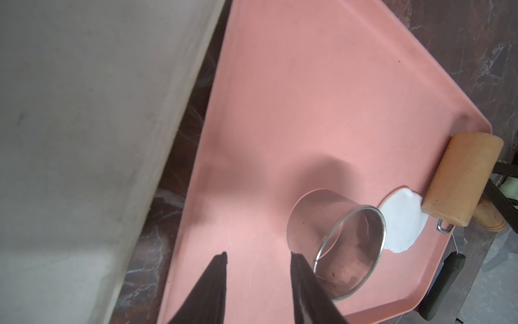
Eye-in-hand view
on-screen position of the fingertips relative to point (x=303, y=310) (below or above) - above
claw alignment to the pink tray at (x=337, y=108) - 0.060 meters to the right, 0.060 meters up
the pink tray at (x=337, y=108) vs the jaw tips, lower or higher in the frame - higher
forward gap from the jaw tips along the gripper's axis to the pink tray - 0.076 meters
